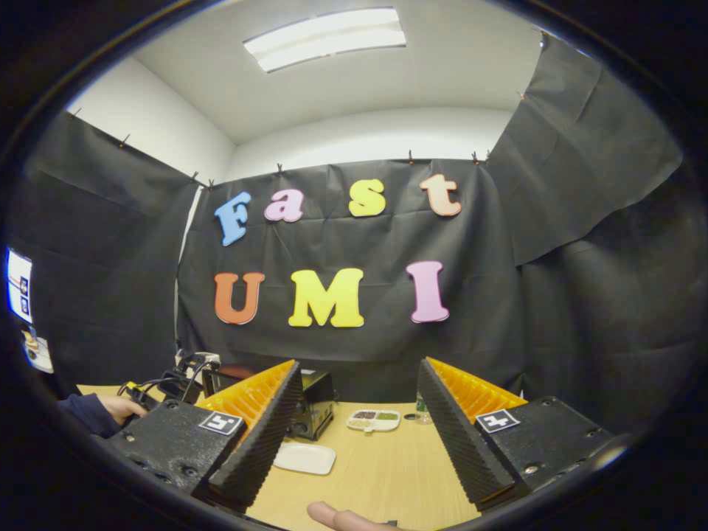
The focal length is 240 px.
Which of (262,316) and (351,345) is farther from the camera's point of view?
(262,316)

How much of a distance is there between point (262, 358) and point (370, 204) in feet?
3.449

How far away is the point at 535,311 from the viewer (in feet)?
2.419

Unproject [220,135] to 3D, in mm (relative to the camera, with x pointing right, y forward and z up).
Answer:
(-1552, 1995, 1724)

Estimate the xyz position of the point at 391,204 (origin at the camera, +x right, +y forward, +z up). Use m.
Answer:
(0.194, 1.183, 0.363)

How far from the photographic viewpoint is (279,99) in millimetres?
1767

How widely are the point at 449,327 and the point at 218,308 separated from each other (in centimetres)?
119.5

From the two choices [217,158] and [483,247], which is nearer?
[483,247]

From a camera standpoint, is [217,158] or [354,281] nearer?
[354,281]

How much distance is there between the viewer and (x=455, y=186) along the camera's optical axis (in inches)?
44.91

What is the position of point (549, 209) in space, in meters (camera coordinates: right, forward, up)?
(0.754, 0.649, 0.255)

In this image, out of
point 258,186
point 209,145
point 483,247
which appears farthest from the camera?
point 209,145

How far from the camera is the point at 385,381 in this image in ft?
2.874

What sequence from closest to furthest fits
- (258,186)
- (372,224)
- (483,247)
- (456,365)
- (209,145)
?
(456,365) < (483,247) < (372,224) < (258,186) < (209,145)

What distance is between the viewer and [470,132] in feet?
5.572

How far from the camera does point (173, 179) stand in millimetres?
1109

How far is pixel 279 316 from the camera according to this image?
107.3 centimetres

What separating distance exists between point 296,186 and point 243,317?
35.69 inches

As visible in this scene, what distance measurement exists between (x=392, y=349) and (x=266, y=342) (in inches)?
23.86

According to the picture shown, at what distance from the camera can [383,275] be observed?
3.483 feet

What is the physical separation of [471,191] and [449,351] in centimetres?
93.2

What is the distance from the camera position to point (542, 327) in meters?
0.671

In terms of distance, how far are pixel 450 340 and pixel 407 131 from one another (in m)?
2.023
